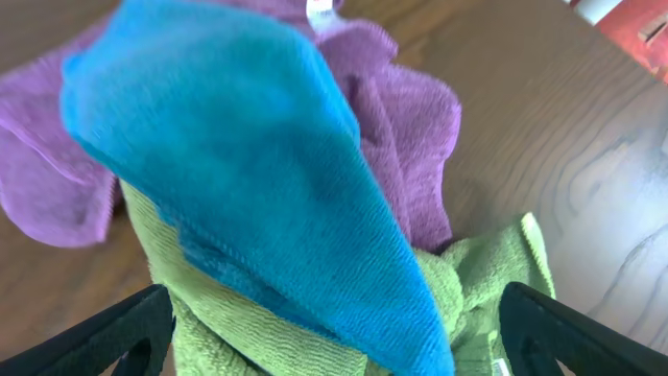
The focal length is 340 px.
From the lens, the green cloth at pixel [233, 339] is about 6 inches away.
Pointing the fingers straight at the green cloth at pixel [233, 339] calls for a shift of 2 inches to the left and 2 inches down.
